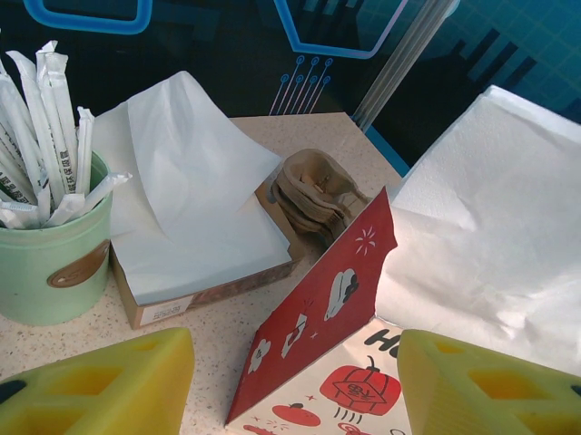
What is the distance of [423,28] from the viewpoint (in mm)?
716

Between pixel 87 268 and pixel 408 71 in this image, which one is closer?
pixel 87 268

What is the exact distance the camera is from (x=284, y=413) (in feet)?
0.914

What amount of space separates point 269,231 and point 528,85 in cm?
53.1

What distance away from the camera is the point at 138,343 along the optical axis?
8.0 cm

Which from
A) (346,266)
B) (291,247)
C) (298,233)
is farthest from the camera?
(298,233)

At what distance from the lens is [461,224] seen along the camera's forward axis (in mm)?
245

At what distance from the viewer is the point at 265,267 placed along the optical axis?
1.484 ft

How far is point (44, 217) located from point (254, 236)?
0.264m

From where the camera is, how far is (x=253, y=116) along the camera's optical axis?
0.695m

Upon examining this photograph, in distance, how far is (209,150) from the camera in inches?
20.09

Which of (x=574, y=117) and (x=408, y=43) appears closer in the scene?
(x=574, y=117)

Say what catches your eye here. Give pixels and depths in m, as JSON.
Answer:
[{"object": "napkin box", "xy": [201, 246], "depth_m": 0.434}]

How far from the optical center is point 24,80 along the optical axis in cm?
24.9

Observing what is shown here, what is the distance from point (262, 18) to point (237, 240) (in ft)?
1.127

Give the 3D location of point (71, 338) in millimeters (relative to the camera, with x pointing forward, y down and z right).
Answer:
(343, 119, -215)

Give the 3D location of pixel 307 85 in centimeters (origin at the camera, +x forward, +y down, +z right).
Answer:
(71.0, -26.5, 3.4)

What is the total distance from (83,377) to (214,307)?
363 millimetres
